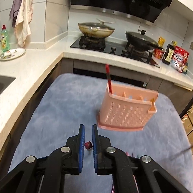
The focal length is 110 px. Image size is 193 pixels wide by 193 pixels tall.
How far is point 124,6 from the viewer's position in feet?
2.72

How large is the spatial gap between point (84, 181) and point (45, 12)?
0.88 metres

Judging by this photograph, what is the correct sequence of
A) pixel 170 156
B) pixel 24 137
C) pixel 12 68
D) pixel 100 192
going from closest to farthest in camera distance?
1. pixel 100 192
2. pixel 24 137
3. pixel 170 156
4. pixel 12 68

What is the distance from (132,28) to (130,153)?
123.6 cm

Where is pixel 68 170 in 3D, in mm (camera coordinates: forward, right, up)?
(61, -17, -48)

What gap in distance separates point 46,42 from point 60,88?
44.1cm

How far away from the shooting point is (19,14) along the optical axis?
0.47 m

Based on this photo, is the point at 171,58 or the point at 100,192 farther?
the point at 171,58

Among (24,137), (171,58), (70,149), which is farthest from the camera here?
(171,58)

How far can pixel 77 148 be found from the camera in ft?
0.26

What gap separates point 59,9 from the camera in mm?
722

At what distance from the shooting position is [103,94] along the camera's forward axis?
1.725 feet

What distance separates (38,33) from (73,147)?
0.82 meters

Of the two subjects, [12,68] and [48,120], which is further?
[12,68]

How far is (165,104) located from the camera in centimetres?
57.7

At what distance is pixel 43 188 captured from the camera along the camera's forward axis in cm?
3.7

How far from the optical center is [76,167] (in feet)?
0.20

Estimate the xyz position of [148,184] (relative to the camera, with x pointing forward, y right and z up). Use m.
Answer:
(0.043, 0.029, -0.046)

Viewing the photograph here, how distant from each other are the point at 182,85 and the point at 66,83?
0.96m

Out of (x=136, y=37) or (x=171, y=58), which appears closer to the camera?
(x=136, y=37)

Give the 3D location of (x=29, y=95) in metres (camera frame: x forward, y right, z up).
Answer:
(0.381, -0.255, 0.006)

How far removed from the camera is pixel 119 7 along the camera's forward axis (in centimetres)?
85.4

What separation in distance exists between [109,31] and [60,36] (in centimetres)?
45.5
